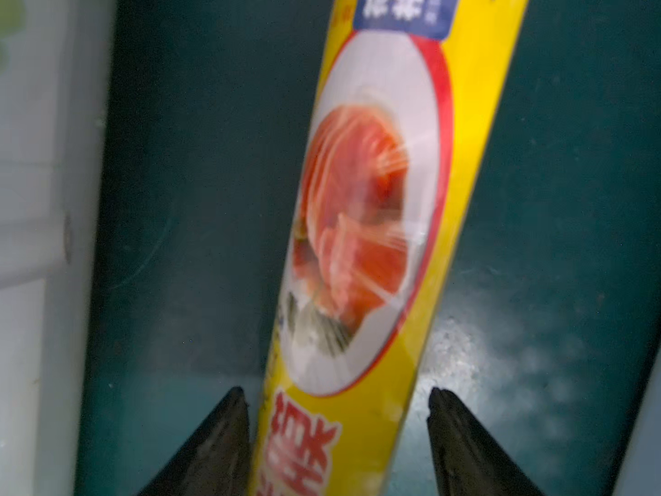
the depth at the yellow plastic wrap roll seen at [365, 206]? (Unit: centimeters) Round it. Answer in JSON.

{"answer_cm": 6}

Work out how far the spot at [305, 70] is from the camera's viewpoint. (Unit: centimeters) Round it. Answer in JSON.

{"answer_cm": 9}

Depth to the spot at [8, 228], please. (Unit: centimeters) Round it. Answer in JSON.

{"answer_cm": 6}

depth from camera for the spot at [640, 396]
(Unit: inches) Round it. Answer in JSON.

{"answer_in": 4}

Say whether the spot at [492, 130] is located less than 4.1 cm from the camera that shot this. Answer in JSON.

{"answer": false}

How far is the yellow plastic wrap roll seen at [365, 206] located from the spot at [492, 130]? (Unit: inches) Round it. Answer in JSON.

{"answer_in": 2}

